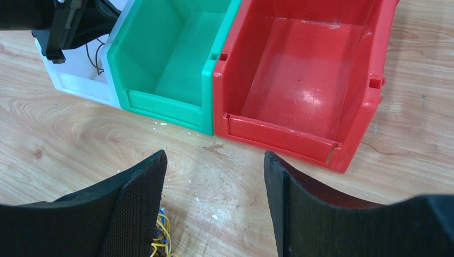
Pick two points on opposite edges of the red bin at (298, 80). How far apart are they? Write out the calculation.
Real span ≈ 12.1 cm
Edges: (225, 43), (380, 89)
Span in the image = √((380 - 225)² + (89 - 43)²) = 162 px
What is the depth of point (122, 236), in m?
0.08
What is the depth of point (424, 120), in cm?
20.7
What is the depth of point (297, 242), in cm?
8.1
